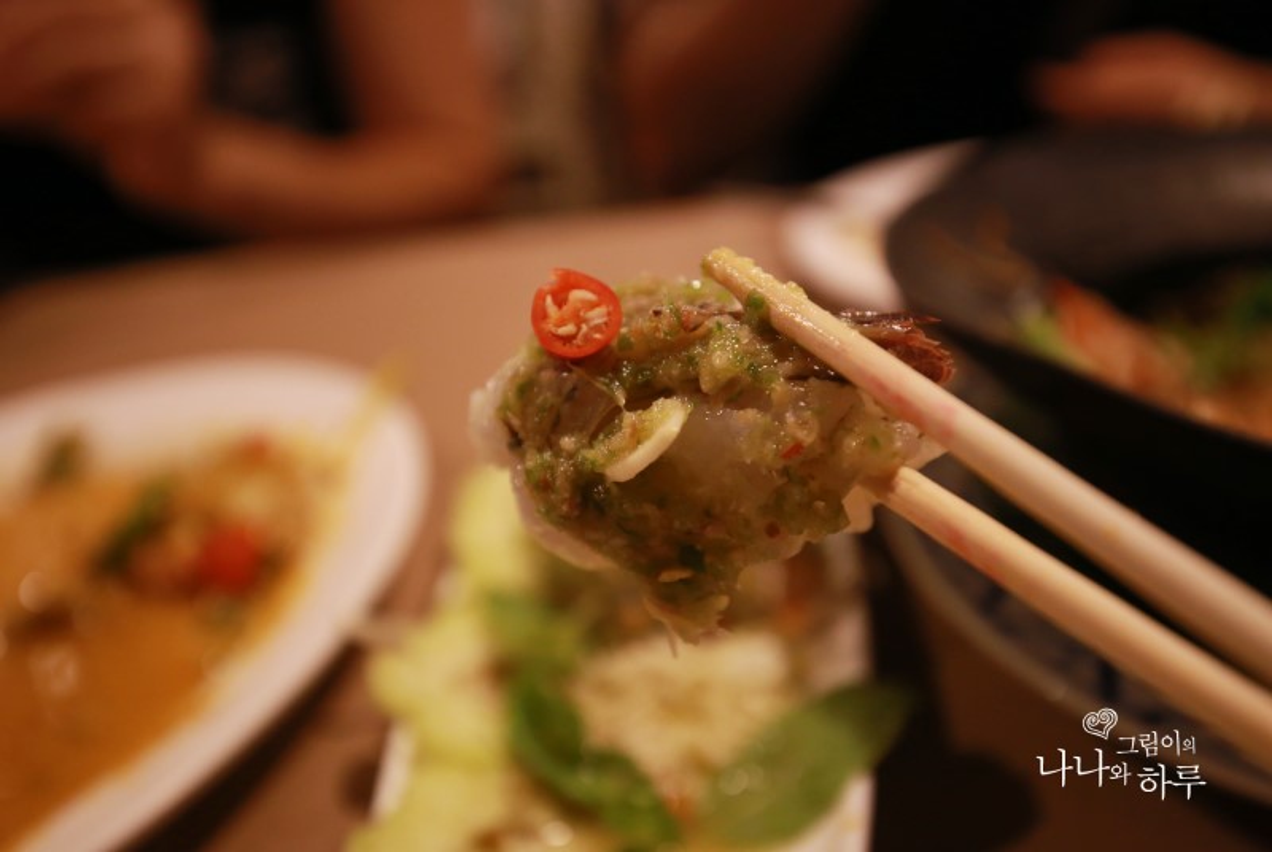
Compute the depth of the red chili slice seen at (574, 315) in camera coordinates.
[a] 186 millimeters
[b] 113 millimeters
[b]
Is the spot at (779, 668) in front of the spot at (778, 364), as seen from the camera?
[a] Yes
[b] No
[b]
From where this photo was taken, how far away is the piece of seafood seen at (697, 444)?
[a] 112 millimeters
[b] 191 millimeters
[a]
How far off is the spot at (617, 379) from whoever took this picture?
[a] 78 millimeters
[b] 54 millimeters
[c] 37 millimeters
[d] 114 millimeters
[d]
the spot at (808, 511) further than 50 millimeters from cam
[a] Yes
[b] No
[a]
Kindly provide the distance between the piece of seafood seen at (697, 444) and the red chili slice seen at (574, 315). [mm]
19 millimeters
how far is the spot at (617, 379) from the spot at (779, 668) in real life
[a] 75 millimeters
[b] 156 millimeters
[a]
